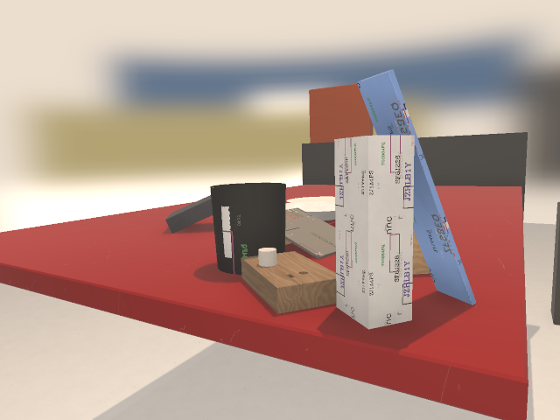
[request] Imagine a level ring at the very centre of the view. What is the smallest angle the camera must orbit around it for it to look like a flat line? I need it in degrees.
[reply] 7 degrees
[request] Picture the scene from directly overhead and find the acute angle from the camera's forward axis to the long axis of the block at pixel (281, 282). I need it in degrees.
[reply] 21 degrees
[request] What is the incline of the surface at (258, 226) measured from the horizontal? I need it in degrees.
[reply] 88 degrees
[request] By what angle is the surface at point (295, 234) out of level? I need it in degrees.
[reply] 19 degrees
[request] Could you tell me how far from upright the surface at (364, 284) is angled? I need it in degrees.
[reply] 0 degrees
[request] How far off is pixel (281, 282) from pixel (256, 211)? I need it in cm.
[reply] 11.7 centimetres
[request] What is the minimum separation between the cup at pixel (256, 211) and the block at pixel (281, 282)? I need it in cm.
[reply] 0.5 centimetres
